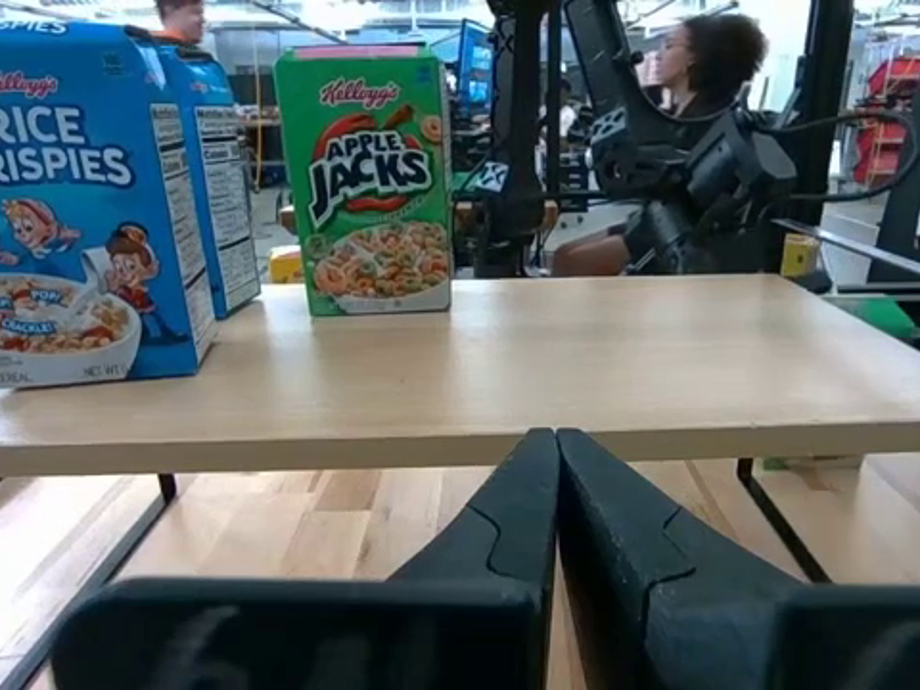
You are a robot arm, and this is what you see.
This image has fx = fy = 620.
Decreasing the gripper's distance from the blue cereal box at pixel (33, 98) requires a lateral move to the left.
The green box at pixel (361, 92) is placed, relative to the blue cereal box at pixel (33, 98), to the right in this shot.
